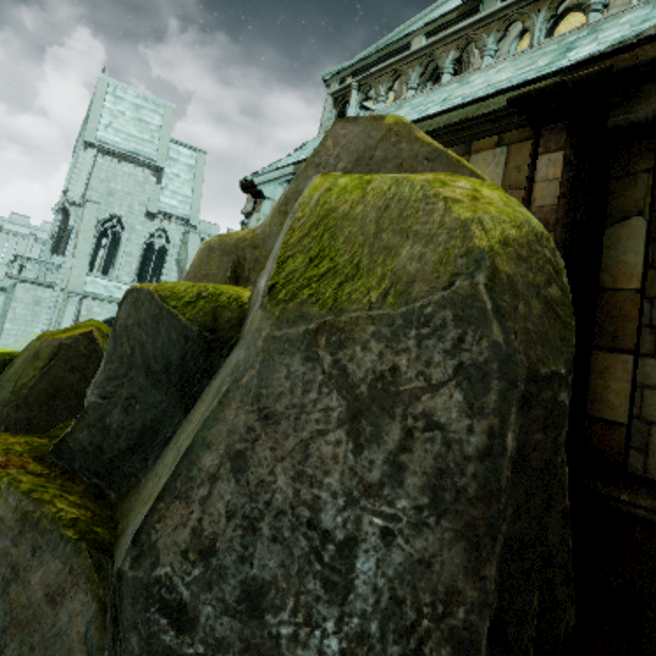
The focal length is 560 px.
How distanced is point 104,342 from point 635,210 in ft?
20.6

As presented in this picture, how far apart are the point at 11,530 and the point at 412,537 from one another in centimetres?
234

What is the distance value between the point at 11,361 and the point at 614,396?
23.5ft

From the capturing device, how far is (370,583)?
2554mm

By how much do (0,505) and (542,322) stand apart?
10.6ft

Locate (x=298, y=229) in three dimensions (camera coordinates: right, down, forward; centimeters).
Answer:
(-18, -62, 341)

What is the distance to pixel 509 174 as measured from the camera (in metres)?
6.79

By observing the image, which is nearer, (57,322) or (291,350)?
(291,350)

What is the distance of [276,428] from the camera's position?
279 centimetres

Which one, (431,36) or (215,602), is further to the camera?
(431,36)

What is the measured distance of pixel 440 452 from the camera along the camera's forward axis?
2523 millimetres

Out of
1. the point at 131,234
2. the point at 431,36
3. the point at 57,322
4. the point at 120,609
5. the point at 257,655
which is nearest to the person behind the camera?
the point at 257,655

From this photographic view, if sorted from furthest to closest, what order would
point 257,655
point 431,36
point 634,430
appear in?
1. point 431,36
2. point 634,430
3. point 257,655

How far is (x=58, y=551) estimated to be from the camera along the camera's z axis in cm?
327

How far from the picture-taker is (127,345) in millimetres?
3977

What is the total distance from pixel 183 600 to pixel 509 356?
6.08 ft

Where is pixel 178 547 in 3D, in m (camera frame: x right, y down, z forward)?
(-0.70, 1.00, 2.87)

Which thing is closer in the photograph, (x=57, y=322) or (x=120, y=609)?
(x=120, y=609)

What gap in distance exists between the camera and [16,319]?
119 ft

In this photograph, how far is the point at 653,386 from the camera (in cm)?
508

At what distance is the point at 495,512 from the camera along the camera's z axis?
248cm

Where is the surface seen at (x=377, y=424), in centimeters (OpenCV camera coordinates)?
(22, 41, 260)

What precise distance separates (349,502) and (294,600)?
479mm
